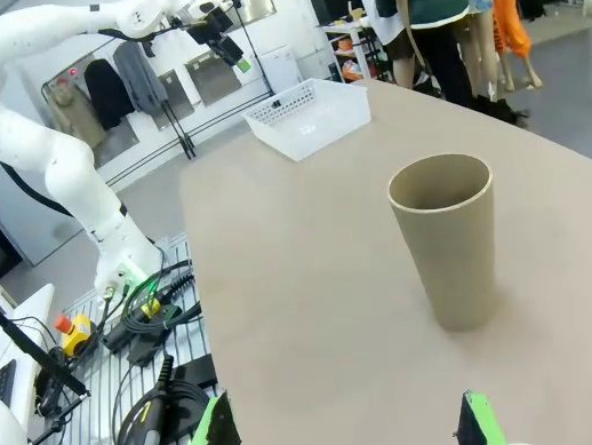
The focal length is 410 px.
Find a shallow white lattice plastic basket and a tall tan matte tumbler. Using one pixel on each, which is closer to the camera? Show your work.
Shallow white lattice plastic basket: at (314, 125), depth: about 78.5 cm
Tall tan matte tumbler: at (455, 248), depth: about 32.4 cm
Depths: 32.4 < 78.5
Closer: tall tan matte tumbler
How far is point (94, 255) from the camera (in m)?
2.798
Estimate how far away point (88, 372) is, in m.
0.761
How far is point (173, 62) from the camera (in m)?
3.143
